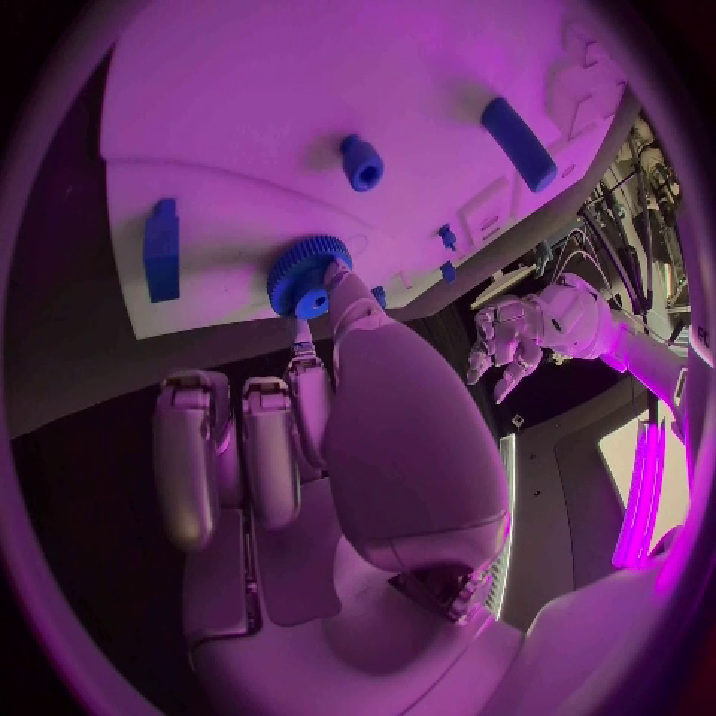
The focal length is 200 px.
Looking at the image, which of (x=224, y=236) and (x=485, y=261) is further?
(x=485, y=261)

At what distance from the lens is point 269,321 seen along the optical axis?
181 mm

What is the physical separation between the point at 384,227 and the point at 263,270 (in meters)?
0.081

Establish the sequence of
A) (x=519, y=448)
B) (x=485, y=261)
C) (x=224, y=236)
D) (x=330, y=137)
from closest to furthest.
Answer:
(x=330, y=137) < (x=224, y=236) < (x=485, y=261) < (x=519, y=448)

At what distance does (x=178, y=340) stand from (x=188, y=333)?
1.3 cm

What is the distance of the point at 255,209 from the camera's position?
0.248 feet

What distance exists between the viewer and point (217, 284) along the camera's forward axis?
10.1 cm

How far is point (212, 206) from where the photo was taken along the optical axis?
0.062 m

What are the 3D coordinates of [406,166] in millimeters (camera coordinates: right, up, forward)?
(26, 74, 78)

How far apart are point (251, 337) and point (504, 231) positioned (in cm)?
38.1

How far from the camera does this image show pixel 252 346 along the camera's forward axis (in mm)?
215

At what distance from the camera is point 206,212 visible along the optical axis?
0.204 feet

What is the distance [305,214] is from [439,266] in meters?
0.231

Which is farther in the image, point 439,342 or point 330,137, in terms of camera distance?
point 439,342

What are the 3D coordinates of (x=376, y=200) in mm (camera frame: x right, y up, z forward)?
(13, 66, 93)

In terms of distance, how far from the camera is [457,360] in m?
1.897

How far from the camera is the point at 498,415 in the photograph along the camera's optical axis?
2.477m

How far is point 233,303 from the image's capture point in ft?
0.411

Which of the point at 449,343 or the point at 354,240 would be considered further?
the point at 449,343

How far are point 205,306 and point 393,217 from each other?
0.131 m

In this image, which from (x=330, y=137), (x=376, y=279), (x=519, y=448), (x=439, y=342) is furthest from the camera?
(x=519, y=448)

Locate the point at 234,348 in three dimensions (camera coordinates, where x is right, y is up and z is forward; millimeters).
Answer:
(-124, 8, 194)

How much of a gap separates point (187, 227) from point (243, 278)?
0.050m
